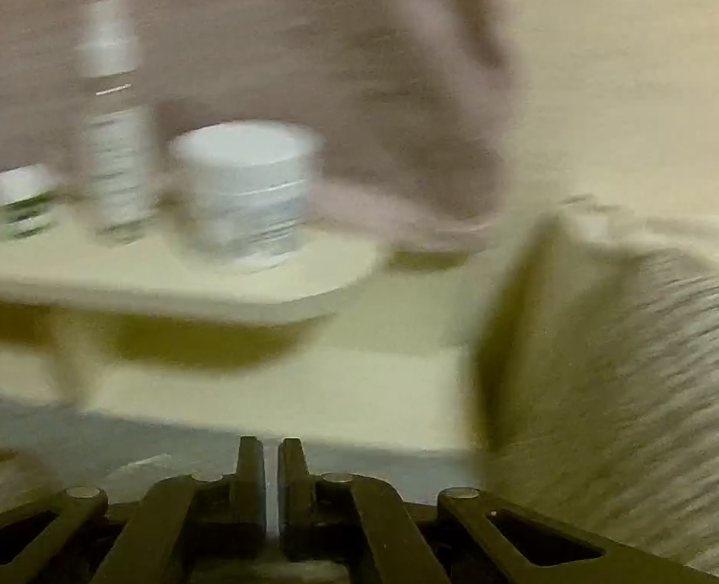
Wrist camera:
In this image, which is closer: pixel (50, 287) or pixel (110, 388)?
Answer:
Pixel (50, 287)
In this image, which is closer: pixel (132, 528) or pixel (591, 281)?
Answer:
Pixel (132, 528)
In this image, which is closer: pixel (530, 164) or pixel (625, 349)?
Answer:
Pixel (625, 349)
